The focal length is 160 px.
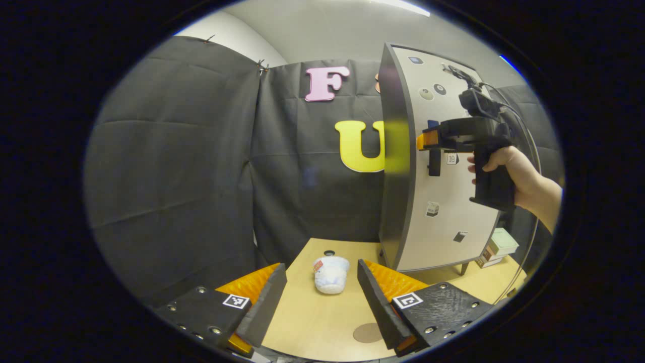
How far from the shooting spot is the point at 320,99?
0.870 metres

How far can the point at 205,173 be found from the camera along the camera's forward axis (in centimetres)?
63.1

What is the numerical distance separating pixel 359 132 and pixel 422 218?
621 mm

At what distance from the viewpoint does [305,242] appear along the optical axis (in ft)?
3.049

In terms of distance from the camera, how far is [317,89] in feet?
2.863

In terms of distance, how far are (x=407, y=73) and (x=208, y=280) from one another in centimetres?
128.1

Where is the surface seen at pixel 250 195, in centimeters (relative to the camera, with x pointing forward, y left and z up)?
(86.2, 41.6, -7.2)

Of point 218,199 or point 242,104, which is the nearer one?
point 218,199

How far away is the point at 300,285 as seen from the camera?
1.668ft

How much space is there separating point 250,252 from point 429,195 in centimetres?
94.2

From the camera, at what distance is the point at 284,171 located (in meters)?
0.886

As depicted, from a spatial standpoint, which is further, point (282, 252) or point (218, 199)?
point (282, 252)

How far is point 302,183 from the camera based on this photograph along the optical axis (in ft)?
2.928

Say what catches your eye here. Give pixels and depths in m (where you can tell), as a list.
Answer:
- light wood worktop (312, 322)
- handle (434, 161): 0.305 m

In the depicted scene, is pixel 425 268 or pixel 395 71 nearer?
pixel 395 71

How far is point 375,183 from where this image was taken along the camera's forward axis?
81.6cm

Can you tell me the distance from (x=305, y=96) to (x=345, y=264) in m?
1.061

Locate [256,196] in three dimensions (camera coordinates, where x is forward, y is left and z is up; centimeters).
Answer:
(90.3, 39.2, -8.1)
